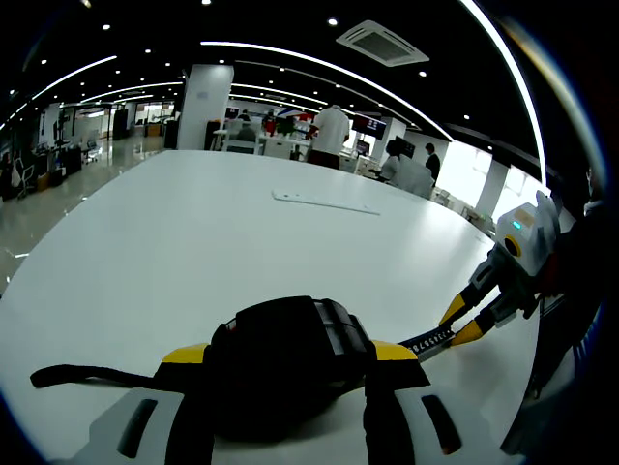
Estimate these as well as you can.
What is the depth value of point (209, 168) (inches)? 21.5 inches
What is the depth value of the tape measure case at (291, 383) (inches)? 2.8 inches
What is the depth value of point (389, 295) (inches)? 9.2 inches
What is the depth value of point (252, 220) (inches)? 12.6 inches
What is the depth value of point (288, 240) (inches)? 11.5 inches
What is the depth value of point (235, 146) (inches)? 101.4 inches
